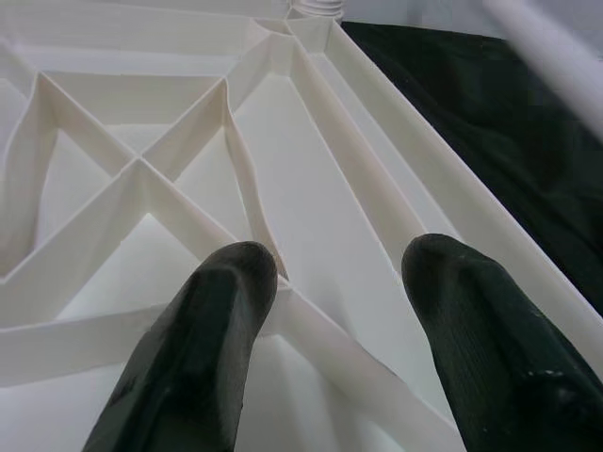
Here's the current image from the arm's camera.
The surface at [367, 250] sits 18.0 cm from the camera.
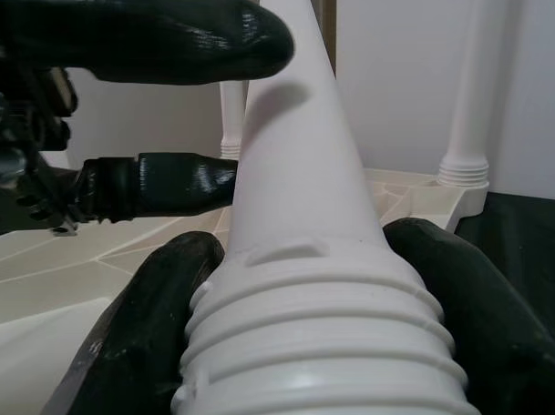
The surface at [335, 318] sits 5.7 cm from the camera.
